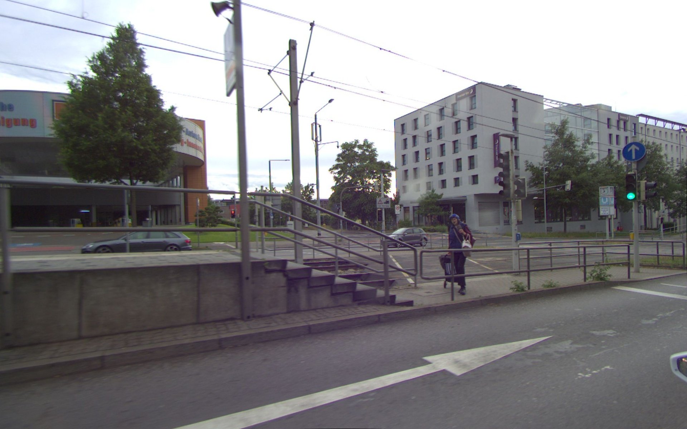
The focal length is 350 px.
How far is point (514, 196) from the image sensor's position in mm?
10751

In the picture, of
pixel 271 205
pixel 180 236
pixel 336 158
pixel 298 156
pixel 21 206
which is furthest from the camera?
pixel 21 206

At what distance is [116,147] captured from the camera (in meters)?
20.9

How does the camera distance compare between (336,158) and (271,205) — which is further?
(336,158)

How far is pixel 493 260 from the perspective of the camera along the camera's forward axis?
13.9 metres

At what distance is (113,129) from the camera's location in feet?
67.3

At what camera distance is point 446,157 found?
56.9 meters

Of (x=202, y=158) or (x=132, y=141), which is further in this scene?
(x=202, y=158)

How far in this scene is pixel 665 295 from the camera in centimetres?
711

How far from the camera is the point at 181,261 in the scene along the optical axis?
4427 mm

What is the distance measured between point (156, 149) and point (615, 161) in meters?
65.6

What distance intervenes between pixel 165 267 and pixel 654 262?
15355 mm

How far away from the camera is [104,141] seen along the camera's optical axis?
20427mm

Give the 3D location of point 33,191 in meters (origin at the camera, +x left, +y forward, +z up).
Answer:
(52.58, 59.18, 4.10)

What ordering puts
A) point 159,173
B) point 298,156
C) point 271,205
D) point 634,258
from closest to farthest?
point 271,205 → point 298,156 → point 634,258 → point 159,173

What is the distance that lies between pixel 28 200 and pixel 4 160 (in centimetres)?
808

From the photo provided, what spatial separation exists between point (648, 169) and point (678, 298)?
231ft

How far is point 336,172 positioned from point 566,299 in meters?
51.2

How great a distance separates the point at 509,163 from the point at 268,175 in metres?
41.8

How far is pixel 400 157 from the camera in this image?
6764cm

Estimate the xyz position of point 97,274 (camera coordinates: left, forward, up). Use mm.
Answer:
(2771, 3928, -613)

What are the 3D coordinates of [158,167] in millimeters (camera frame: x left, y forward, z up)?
(12275, 23040, 3135)

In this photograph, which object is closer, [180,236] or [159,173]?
[180,236]
